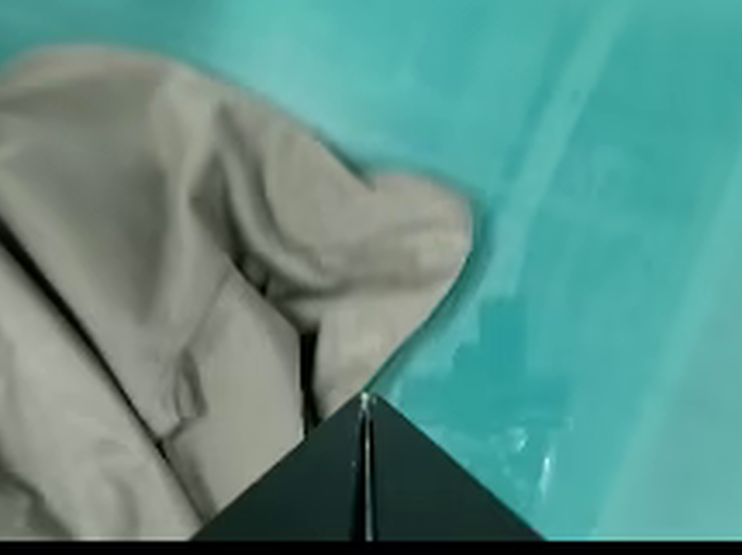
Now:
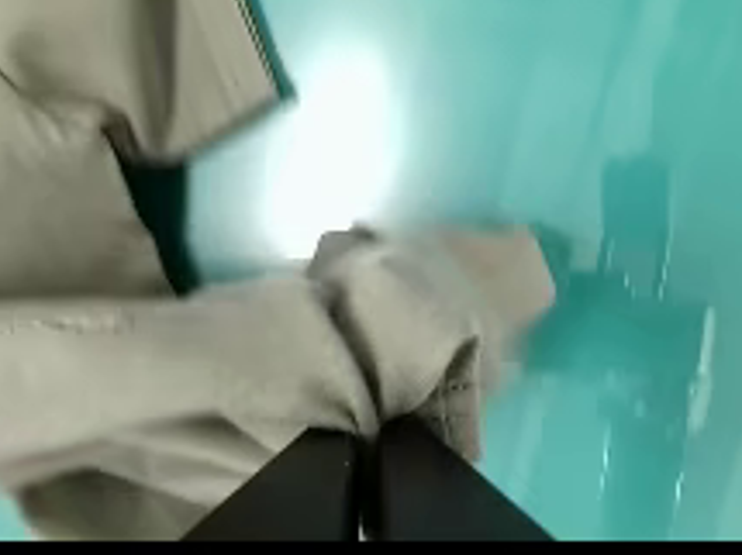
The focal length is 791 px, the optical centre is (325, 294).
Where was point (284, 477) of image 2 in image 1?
on the gripper
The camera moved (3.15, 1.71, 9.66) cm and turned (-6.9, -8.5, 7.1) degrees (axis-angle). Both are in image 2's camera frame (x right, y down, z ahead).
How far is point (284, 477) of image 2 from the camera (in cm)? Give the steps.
In image 1: it moves with the camera, so can't triangulate
Depth by eye ≈ 12.7 cm
